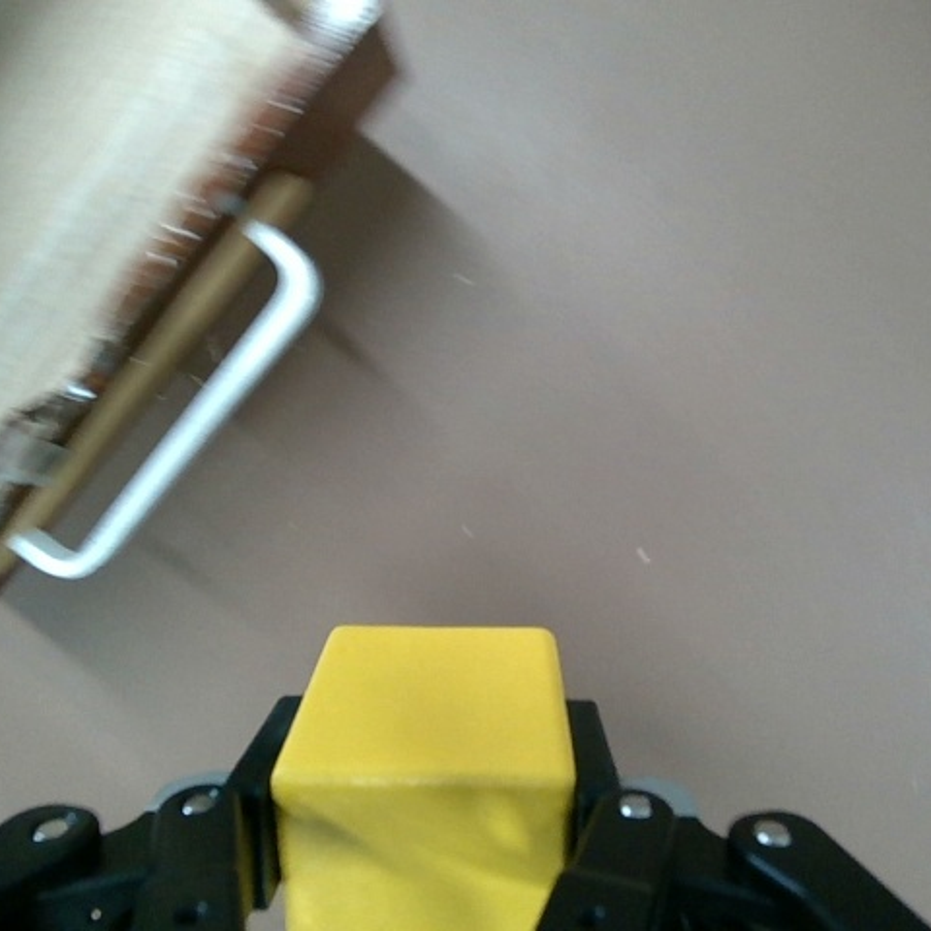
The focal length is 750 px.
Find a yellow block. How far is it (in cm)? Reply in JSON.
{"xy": [423, 774], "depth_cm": 12.0}
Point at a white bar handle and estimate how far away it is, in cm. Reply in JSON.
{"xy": [289, 309], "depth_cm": 28.2}
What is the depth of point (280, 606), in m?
0.46
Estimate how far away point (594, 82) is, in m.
0.40
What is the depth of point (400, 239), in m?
0.42
